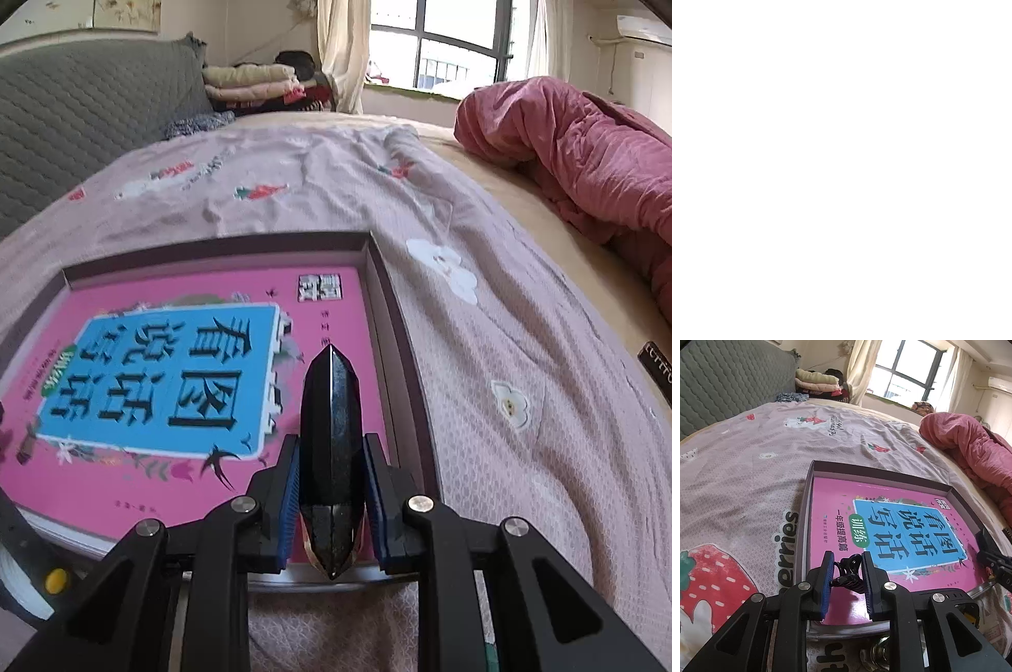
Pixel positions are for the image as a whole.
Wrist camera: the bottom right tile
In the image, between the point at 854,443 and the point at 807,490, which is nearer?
the point at 807,490

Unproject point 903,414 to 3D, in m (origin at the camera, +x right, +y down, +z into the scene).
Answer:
(1.064, -1.721, 2.457)

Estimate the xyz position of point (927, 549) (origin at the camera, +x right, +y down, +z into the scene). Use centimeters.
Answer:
(10.5, 5.5, 18.0)

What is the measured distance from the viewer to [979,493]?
0.509 metres

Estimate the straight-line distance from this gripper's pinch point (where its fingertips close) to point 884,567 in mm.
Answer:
49

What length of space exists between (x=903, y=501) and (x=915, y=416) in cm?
304.5

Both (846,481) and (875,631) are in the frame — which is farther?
(846,481)

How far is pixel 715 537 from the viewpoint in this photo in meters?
0.126

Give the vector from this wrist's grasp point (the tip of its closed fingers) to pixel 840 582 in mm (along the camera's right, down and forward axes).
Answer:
(-6, 10, -29)

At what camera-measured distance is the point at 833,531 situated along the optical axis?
174mm

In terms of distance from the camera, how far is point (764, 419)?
1.438ft

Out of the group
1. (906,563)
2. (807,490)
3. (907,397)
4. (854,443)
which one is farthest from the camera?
(907,397)

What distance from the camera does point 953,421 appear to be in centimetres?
66.9

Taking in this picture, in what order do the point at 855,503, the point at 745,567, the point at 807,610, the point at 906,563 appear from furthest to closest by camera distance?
the point at 855,503 → the point at 906,563 → the point at 745,567 → the point at 807,610

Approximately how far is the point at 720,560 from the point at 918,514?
269mm

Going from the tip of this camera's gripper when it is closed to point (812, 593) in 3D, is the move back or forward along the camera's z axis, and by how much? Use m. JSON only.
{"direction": "back", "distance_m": 0.058}

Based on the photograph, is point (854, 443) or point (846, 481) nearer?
point (846, 481)

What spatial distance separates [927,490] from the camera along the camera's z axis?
0.970 feet

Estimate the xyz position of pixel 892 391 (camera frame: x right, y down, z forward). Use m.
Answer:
(0.996, -2.522, 2.688)

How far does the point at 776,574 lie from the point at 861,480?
0.197 metres

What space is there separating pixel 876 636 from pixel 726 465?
32.1cm

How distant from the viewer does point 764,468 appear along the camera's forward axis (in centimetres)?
23.4

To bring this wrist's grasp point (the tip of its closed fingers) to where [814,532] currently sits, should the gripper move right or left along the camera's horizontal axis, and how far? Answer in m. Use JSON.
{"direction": "left", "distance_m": 0.037}

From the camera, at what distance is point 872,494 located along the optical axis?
0.247m

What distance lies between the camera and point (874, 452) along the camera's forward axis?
1.330 ft

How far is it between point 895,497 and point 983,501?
50.0 centimetres

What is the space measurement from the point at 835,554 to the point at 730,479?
0.193 m
